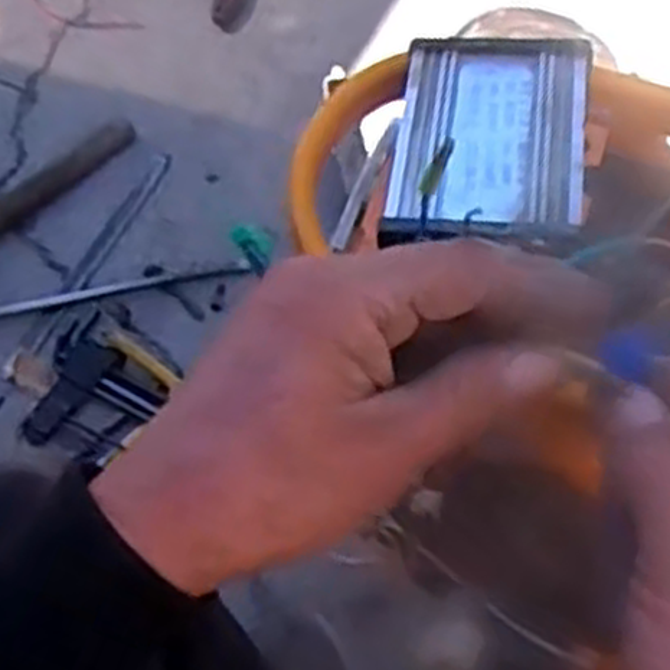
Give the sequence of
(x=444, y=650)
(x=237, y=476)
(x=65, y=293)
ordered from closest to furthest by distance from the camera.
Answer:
(x=237, y=476)
(x=444, y=650)
(x=65, y=293)

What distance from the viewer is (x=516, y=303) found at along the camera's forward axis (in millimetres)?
317

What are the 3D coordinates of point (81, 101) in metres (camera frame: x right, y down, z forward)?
(-0.275, -0.253, 1.202)

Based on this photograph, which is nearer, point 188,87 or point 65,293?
point 65,293

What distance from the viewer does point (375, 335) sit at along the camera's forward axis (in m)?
0.303

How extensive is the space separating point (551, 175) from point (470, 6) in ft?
2.895

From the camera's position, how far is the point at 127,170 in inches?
44.66

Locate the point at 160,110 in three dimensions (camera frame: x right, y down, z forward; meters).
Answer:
(-0.188, -0.242, 1.193)

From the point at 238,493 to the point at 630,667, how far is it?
0.363 feet

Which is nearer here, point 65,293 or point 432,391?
point 432,391

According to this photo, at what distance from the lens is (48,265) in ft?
3.544

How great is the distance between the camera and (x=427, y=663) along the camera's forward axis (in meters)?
0.840

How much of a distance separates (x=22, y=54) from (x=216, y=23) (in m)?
0.217

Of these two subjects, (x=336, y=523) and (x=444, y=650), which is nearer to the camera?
(x=336, y=523)

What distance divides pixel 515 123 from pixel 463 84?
1.14 inches

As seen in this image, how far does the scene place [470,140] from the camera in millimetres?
412

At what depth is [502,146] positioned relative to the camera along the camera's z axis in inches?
16.10

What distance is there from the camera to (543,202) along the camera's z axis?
38.7 centimetres

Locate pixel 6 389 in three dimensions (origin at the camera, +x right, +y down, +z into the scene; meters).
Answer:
(-0.299, 0.050, 1.011)

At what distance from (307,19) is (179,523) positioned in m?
1.040

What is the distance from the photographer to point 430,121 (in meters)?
0.420

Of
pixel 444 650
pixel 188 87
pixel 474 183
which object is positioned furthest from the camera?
pixel 188 87

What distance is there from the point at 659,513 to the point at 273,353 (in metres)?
0.111
